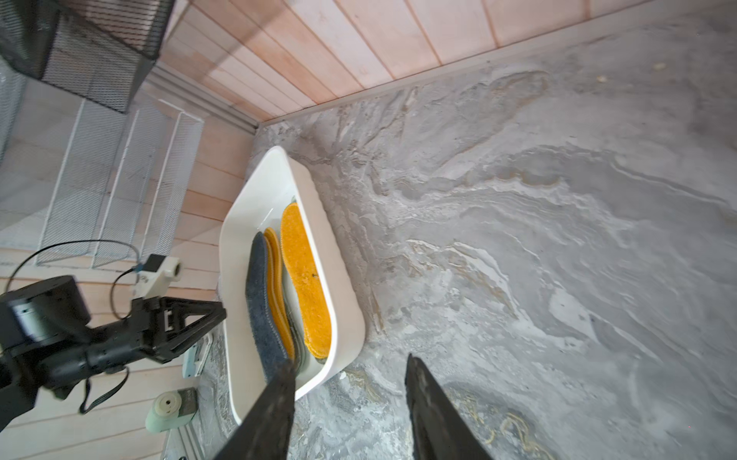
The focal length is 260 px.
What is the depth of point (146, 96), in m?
0.539
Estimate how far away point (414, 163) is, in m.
0.322
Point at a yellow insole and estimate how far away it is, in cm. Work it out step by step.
Position in the image: (275, 291)
Edge pixels: (267, 228), (285, 348)
Apparent span = √((285 - 267)² + (348 - 228)²) = 121 px
Real span ≈ 20.9 cm
Depth = focal length · real span / apparent span = 260 · 20.9 / 121 = 44.9 cm
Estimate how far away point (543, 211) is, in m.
0.221
